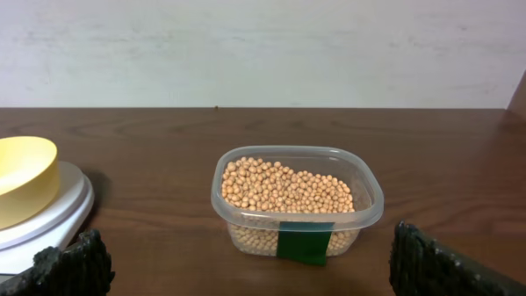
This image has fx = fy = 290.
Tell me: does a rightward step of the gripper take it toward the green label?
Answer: yes
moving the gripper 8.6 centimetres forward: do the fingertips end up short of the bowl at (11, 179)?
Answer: yes
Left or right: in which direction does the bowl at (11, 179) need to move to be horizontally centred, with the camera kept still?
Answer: right
